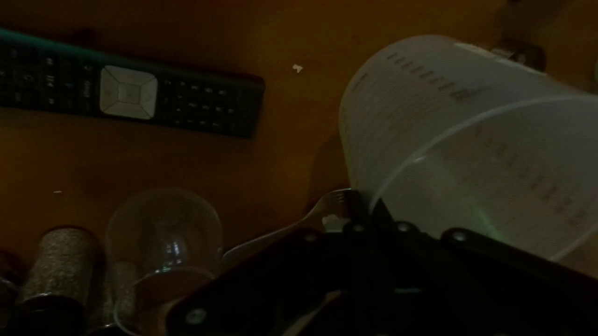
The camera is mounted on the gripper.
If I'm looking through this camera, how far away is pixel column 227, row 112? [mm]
272
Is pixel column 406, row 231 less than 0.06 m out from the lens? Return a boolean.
False
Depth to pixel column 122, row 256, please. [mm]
314
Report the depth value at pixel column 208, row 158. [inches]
12.5
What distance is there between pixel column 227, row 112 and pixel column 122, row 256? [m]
0.168
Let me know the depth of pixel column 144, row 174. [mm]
303
